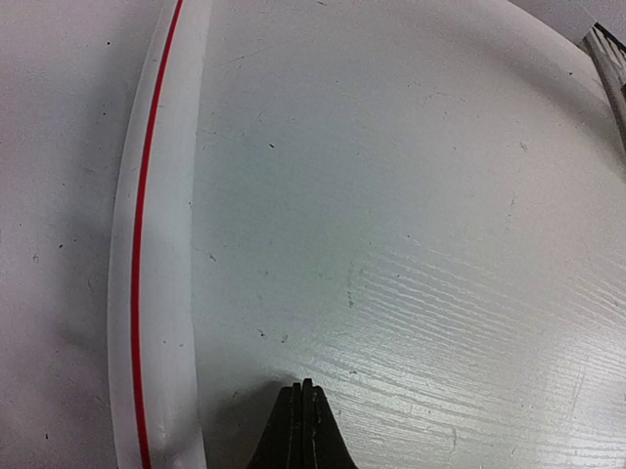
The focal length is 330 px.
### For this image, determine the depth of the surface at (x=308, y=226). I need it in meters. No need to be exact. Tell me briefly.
About 0.12 meters.

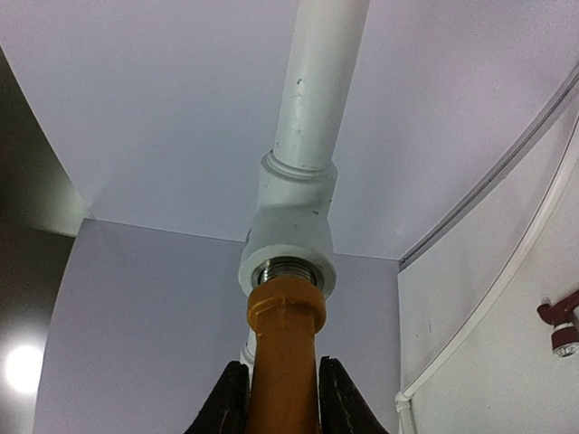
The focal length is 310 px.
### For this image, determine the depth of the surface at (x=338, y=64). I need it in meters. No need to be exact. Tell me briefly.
About 0.10 meters.

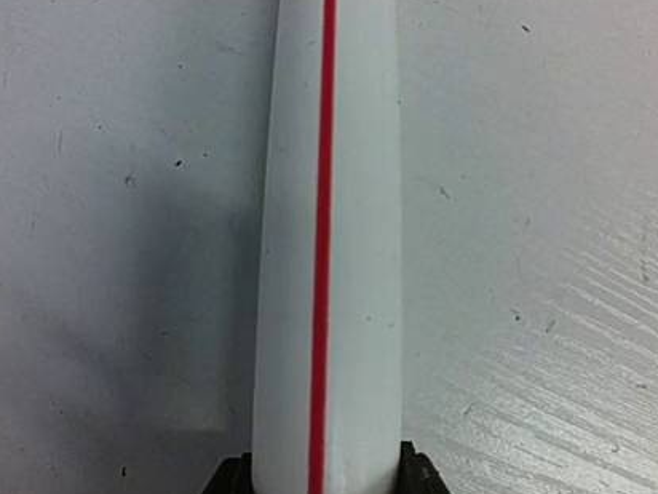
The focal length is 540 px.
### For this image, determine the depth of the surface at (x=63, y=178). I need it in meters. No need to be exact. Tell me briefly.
About 0.13 meters.

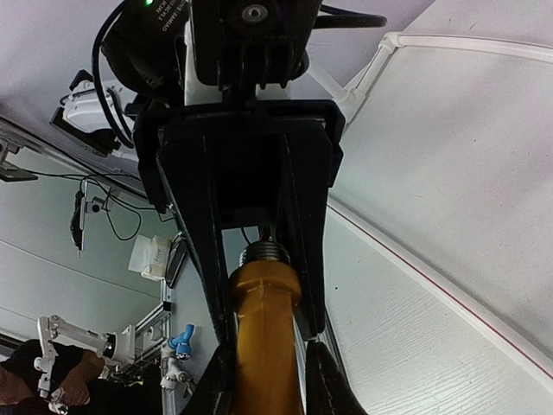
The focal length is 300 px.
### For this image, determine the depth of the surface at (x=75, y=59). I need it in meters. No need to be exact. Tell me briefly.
About 0.48 meters.

